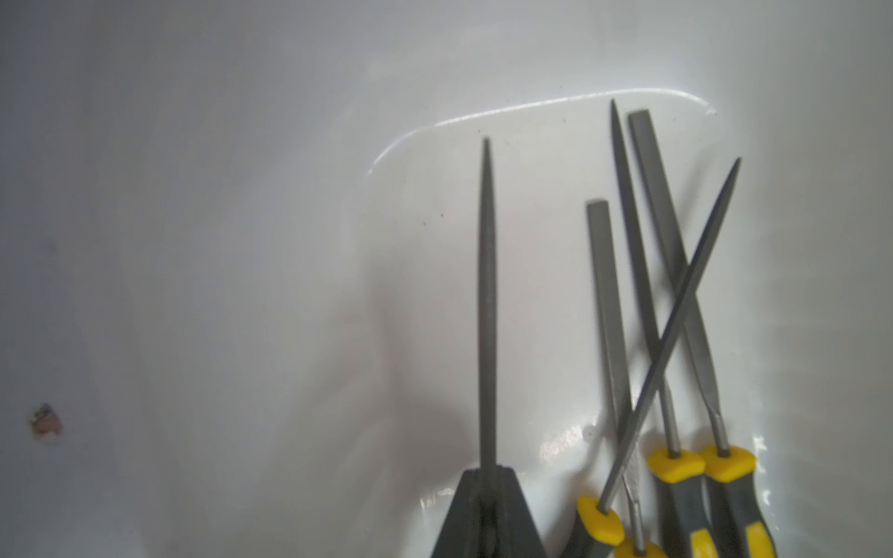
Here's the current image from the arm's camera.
(1) Lateral shift needed to align the end effector with the thin grey shaft @ 714,223?
(1) right 9.0 cm
(2) left 9.0 cm
Solution: 1
(2) How far does the hand have to reach forward to get level with the thin grey shaft @ 714,223?
(1) 7.8 cm
(2) 4.8 cm
(3) 12.6 cm
Solution: 2
